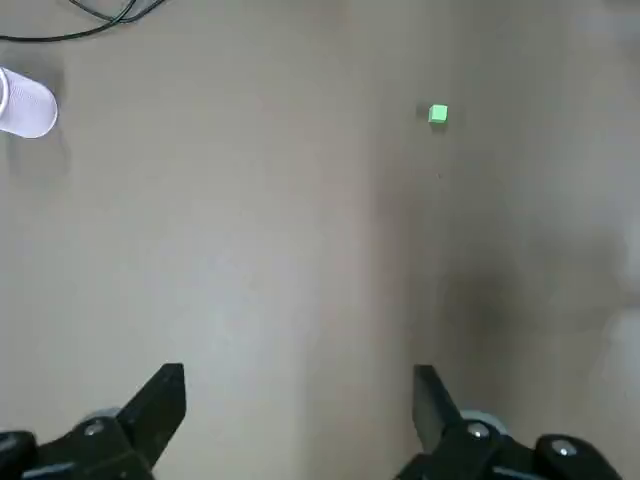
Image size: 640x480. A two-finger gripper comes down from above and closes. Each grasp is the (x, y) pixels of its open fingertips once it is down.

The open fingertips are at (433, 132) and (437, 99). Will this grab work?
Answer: Yes

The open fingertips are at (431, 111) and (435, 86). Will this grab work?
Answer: No

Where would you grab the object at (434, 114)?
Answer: [[421, 115], [451, 116]]

